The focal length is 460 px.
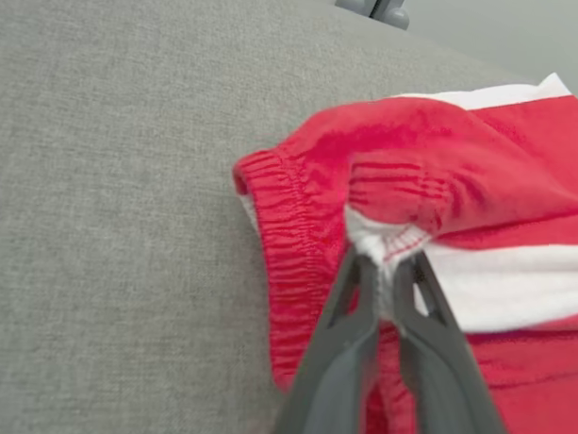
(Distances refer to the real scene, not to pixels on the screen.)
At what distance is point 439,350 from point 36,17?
0.762ft

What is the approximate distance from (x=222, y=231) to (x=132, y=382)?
6.0 cm

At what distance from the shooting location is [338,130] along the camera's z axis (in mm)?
197

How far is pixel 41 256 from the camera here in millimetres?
161

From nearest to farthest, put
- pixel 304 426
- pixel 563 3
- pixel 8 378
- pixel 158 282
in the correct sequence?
pixel 304 426
pixel 8 378
pixel 158 282
pixel 563 3

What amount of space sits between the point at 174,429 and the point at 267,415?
0.027 meters

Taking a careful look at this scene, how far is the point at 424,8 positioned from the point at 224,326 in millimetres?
646

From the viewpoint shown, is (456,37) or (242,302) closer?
(242,302)

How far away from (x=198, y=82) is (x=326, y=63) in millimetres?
84

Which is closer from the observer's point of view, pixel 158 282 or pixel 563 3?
pixel 158 282

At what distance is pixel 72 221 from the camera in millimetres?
171

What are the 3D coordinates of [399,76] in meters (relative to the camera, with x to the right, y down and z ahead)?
(0.072, -0.093, 0.300)

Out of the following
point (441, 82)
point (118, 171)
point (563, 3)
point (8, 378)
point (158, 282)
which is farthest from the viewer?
point (563, 3)

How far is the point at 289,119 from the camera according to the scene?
233mm

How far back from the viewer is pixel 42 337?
0.148m

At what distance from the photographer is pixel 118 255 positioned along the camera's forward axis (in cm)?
16.8

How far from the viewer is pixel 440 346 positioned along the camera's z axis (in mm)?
71

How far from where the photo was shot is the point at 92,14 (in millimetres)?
242

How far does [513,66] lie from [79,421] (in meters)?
0.802

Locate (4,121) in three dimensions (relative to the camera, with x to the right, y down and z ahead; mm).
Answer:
(-99, -34, 188)

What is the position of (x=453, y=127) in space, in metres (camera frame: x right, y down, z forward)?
(0.081, -0.045, 0.221)

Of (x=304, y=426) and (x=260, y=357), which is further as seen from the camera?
(x=260, y=357)

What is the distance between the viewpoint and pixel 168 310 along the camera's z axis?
16.1 cm
